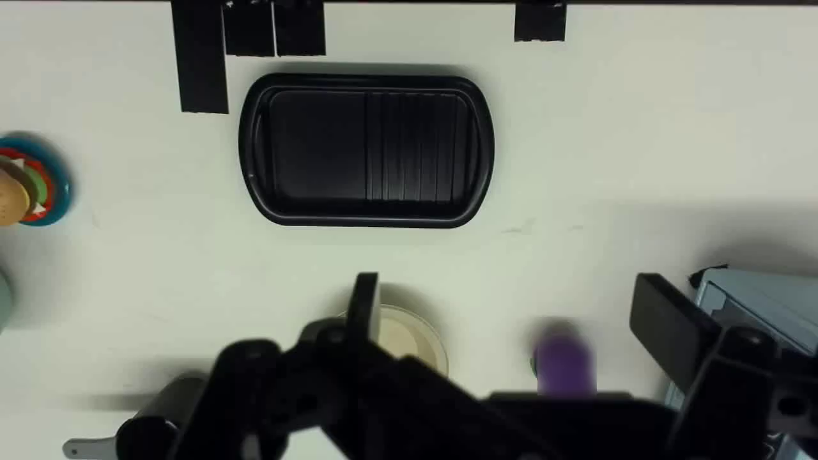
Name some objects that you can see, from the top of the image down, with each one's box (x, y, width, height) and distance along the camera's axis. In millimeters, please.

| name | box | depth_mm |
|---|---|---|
| black tape strip | [171, 0, 57, 114] | 476 |
| black tape strip | [223, 1, 52, 55] | 473 |
| black rectangular tray | [238, 73, 256, 155] | 503 |
| blue plate | [0, 137, 70, 90] | 517 |
| light blue toaster oven | [666, 268, 152, 192] | 429 |

